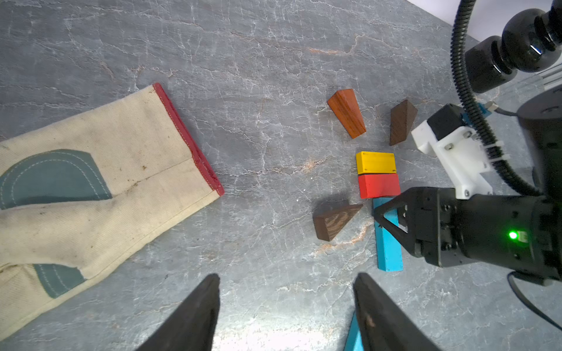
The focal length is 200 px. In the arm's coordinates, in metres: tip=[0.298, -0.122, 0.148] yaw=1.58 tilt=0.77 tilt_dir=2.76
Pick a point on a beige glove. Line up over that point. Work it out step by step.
Beige glove: pixel (91, 188)
Going straight down, the gripper lands at: (242, 249)
Offset right in the picture ≈ -0.139 m
Offset up in the picture ≈ 0.056 m
Picture right, in the arm's axes = (cos(yaw), sin(yaw)) = (cos(1.58), sin(1.58)) = (-0.009, 1.000)
Picture up, in the arm's axes = (-sin(yaw), cos(yaw)) = (-1.000, -0.009)
Move = offset right * picture right + offset up * picture up = -0.139 * (-0.009, 1.000) + 0.056 * (-1.000, -0.009) = (-0.055, -0.140) m
Target = tip + move = (0.298, -0.122) + (-0.055, -0.140) = (0.243, -0.262) m
Length of the move = sqrt((-0.055)^2 + (-0.140)^2) = 0.150 m
Lined up already (within 0.02 m)? 0.150 >= 0.02, so no
